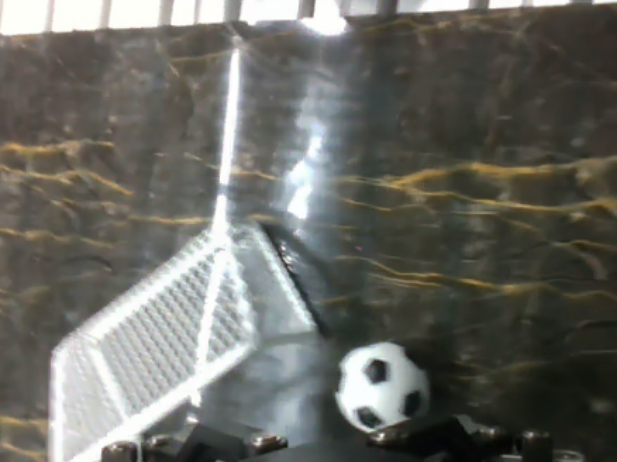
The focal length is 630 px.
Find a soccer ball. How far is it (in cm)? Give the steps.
Pixel: (383, 385)
Edge pixels: (337, 399), (423, 370)
Span in pixels = √((423 − 337)² + (399 − 370)²) = 91 px
Actual span ≈ 3.5 cm
Distance from the camera = focal length × actual span / span in pixels = 630 × 3.5 / 91 = 24.2 cm
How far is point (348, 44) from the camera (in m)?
0.285
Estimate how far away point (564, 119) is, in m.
0.248
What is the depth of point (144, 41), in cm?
32.8
